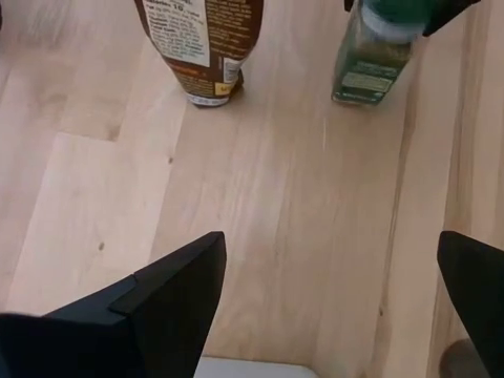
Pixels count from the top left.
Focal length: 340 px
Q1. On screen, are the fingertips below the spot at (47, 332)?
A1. no

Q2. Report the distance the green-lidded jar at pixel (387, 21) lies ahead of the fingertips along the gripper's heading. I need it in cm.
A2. about 12.5 cm

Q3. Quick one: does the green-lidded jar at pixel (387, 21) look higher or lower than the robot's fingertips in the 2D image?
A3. higher

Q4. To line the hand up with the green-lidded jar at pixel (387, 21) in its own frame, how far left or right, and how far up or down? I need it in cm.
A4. right 4.2 cm, then up 8.2 cm

